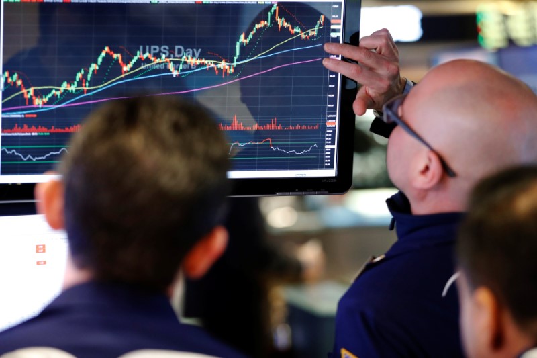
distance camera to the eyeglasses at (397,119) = 1.5 meters
